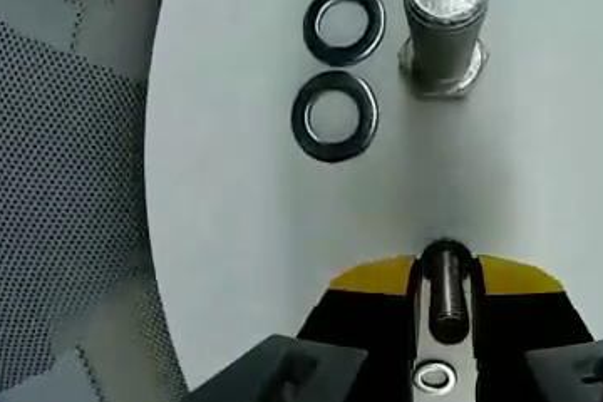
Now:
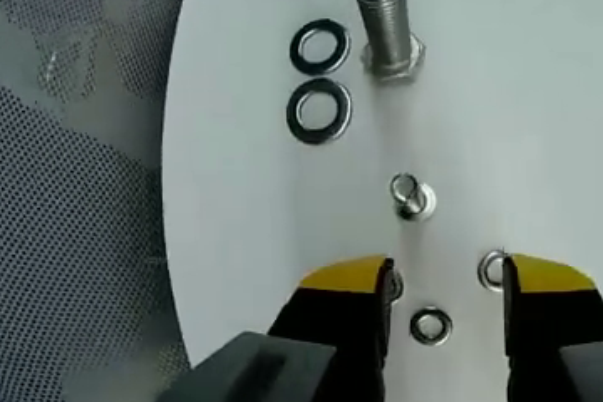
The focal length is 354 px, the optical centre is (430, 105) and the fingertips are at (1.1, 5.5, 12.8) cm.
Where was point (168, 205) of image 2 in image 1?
[150, 196]
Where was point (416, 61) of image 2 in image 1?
[473, 76]
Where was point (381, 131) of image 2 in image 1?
[412, 154]
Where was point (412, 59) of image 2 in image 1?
[469, 74]
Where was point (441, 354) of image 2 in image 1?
[445, 399]
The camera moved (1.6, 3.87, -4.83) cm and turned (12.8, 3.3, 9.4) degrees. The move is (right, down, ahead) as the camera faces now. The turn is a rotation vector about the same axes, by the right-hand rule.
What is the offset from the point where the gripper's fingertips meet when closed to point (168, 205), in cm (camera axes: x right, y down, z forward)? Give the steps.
In image 1: (150, 196)
Lens distortion: too large to triangulate
Estimated depth ≈ 16.0 cm
Right of the camera ≈ -15.5 cm
Down from the camera ≈ 5.9 cm
From the fingertips = (right, down, depth) − fingertips = (-15.5, 5.9, 16.0) − (1.1, 5.5, 12.8) = (-16.6, 0.4, 3.2) cm
Between the fingers? no
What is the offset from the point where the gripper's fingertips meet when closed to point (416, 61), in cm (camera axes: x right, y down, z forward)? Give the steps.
In image 1: (473, 76)
Lens distortion: small
Without the rotation = (473, 76) rotated by (-12.8, -3.3, -9.4) degrees = (454, 150)
Shift in y = 150 − 61 = 89 px
Pixels from centre = 150 − 105 = 45 px
Depth = (focal length × move down − pixels from centre × move ahead) ÷ shift = (354 × 3.87 − 45 × (-4.83)) ÷ 89 = (1369.98 − (-217.35)) ÷ 89 = 1587.33 ÷ 89 = 17.8 cm
Right of the camera = (x − centre x) × depth ÷ focal length = (416 − 430) × 17.8 ÷ 354 = -0.7 cm
Down from the camera = (y − centre y) × depth ÷ focal length = (61 − 105) × 17.8 ÷ 354 = -2.2 cm
From the fingertips = (right, down, depth) − fingertips = (-0.7, -2.2, 17.8) − (1.1, 5.5, 12.8) = (-1.8, -7.7, 5.0) cm
Between the fingers? no
